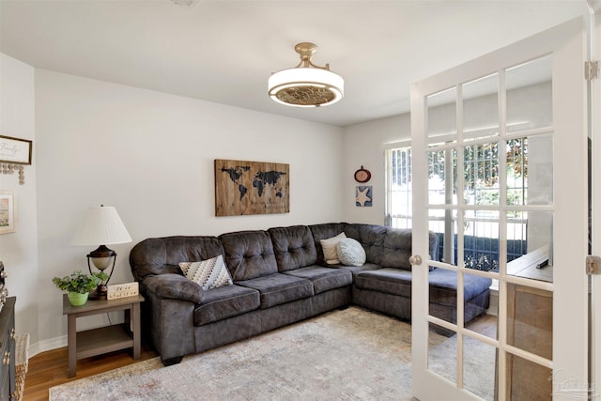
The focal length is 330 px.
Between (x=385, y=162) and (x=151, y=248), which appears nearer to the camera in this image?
(x=151, y=248)

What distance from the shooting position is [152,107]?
339 centimetres

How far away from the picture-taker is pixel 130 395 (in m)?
2.18

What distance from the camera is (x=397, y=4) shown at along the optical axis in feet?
6.12

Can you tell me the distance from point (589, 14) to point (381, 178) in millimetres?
3366

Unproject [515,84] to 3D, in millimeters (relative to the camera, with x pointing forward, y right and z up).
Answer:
(1568, 1035, 562)

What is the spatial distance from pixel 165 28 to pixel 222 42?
377 mm

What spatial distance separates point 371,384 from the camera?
229cm

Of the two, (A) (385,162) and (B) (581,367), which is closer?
(B) (581,367)

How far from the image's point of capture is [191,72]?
2.89 m

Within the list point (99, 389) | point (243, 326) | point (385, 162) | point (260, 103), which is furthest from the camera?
point (385, 162)

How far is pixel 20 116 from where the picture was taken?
2.66 m

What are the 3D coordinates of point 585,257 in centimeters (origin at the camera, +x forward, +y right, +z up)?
(136, 119, -24)

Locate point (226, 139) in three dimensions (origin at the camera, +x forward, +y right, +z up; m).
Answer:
(3.95, -0.90, 0.74)

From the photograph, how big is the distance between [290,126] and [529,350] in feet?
12.3

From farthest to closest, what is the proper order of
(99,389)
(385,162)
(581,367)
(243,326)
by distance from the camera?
(385,162) > (243,326) > (99,389) > (581,367)

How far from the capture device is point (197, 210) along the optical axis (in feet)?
12.2

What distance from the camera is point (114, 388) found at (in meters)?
2.26

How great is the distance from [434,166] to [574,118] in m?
0.72

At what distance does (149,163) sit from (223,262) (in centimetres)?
127

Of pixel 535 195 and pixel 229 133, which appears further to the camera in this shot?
pixel 229 133

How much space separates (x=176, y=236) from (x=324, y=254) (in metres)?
1.90

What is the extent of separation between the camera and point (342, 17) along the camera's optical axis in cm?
199
